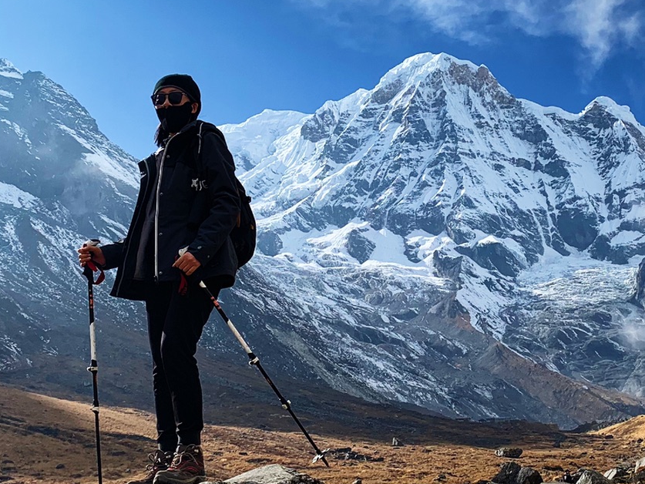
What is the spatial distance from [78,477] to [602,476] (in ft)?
172

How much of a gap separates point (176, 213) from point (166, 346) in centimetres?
117

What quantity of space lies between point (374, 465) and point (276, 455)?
14.3 m

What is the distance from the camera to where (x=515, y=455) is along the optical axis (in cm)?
7982

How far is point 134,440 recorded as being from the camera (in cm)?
7466

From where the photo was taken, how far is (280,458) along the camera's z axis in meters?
71.4

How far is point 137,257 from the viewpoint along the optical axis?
22.4 ft

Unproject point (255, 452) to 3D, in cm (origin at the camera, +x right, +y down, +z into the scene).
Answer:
(-615, 2076, 7457)

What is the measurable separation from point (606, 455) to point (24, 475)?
2204 inches

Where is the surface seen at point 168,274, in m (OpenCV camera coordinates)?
(-1.27, 0.27, 6.40)

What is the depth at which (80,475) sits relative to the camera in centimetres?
6113

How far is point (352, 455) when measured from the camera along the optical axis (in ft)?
242

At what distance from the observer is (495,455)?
261 feet

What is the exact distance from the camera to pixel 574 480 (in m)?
22.5

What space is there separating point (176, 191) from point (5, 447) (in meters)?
70.6

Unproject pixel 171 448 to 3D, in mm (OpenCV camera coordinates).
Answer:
(-1242, 1744, 6493)

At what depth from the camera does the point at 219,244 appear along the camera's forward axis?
642 cm
